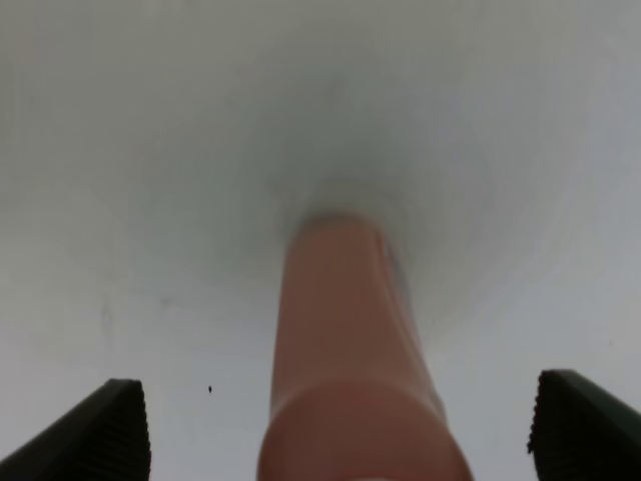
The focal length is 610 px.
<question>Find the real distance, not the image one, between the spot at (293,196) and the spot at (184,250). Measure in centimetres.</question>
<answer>3.3</answer>
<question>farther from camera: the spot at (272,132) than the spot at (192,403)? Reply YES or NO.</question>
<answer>NO</answer>
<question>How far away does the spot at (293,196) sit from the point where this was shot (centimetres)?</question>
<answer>16.1</answer>
